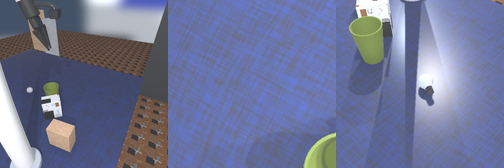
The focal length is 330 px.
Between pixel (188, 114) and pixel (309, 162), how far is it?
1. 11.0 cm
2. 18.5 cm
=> 2
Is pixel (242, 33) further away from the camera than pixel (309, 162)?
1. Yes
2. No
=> 1
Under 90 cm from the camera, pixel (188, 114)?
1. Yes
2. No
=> 1
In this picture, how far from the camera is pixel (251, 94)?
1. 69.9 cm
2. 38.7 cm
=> 2
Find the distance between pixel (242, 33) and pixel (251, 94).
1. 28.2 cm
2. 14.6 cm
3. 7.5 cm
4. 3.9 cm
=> 3
